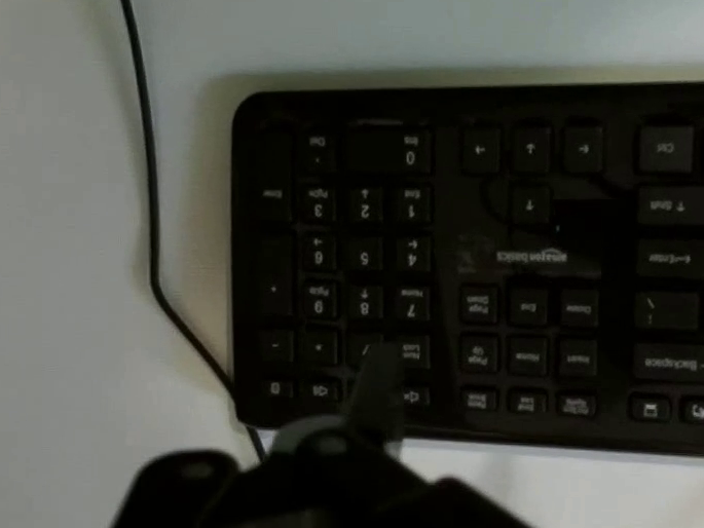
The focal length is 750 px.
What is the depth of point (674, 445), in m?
0.282
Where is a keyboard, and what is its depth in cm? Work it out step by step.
Pixel: (605, 244)
Edges: (671, 83), (671, 452)
Apparent size = 452 - 83 = 369 px
Real size: about 13.6 cm
Depth = focal length * real size / apparent size = 750 * 13.6 / 369 = 27.6 cm
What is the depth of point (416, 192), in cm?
28.9
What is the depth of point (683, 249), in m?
0.273
